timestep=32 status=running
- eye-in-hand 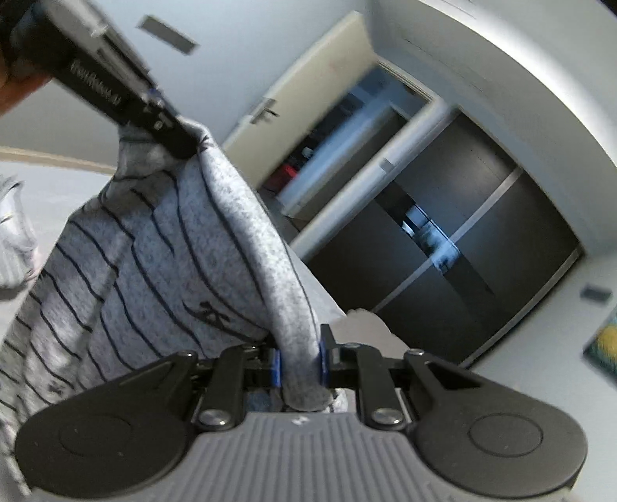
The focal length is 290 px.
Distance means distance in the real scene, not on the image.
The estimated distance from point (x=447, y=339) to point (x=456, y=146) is 5.5 ft.
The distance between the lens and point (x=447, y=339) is 7.2 ft.
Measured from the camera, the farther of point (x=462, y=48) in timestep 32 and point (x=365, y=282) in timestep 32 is point (x=365, y=282) in timestep 32.
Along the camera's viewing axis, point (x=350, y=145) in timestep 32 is 11.8 ft out.
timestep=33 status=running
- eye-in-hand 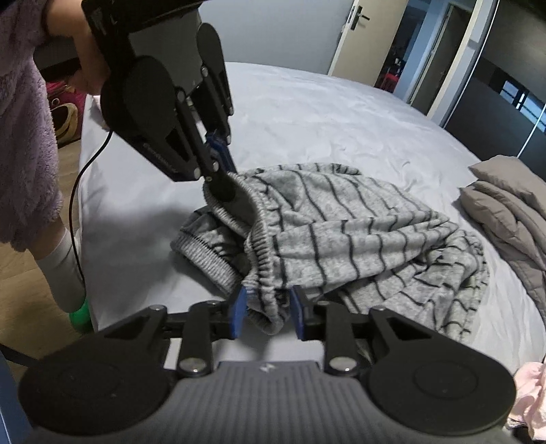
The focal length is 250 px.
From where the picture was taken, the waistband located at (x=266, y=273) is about 0.5 ft away.
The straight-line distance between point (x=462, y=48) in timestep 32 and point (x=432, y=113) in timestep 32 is 2.4 ft.
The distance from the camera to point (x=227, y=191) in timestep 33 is 0.7 ft.
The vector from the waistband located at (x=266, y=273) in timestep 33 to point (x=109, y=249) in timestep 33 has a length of 0.5 ft.
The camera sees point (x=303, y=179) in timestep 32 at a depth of 12.6 ft.
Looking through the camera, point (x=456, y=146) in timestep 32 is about 7.3 ft away.
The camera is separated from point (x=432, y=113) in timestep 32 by 7.4 ft.
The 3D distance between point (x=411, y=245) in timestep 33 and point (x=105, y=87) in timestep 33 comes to 0.8 ft.
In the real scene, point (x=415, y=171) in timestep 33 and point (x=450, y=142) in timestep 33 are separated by 2.6 ft, point to point.
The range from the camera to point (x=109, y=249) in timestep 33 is 0.7 ft.
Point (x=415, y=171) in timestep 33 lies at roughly 1.7 ft from the camera.
